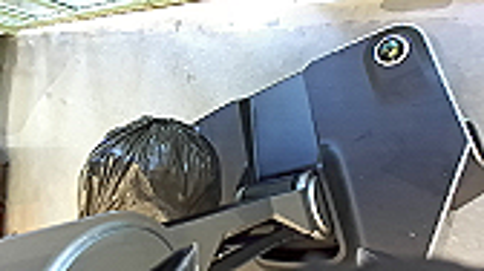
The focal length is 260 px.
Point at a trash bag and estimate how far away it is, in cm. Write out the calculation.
Location: (151, 174)
Endpoints: (89, 164), (218, 173)
Size in pixels = √((218 - 89)² + (173 - 164)²) = 129 px
Physical size ≈ 20.4 cm
Depth = focal length × physical size / size in pixels = 260 × 20.4 / 129 = 41.1 cm
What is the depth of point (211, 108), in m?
1.082
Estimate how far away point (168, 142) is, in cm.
42.1
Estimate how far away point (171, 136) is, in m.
0.428
